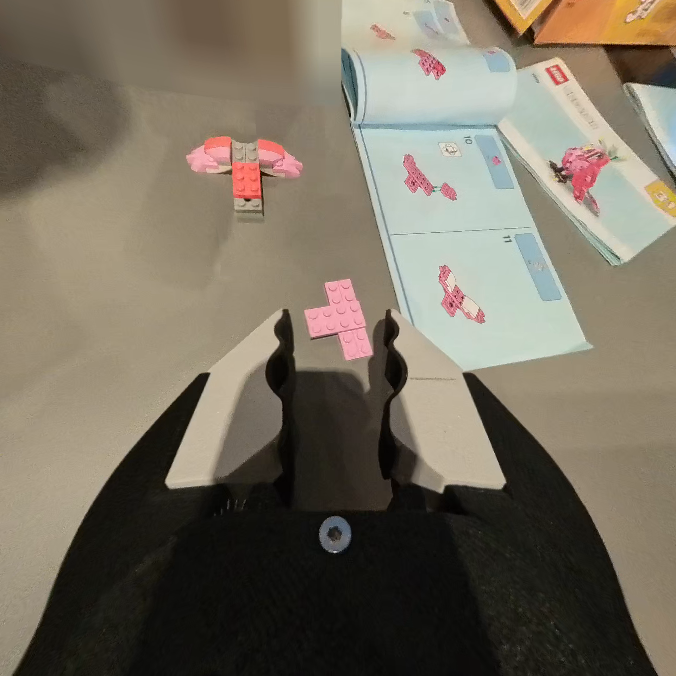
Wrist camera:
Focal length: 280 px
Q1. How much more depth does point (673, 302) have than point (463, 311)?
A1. 3.6 centimeters

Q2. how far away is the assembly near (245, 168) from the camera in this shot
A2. 17.3 centimeters

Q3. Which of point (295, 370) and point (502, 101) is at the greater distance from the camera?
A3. point (502, 101)

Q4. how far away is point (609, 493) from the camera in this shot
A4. 16.0 centimeters

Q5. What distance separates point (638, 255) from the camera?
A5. 22.5 centimeters

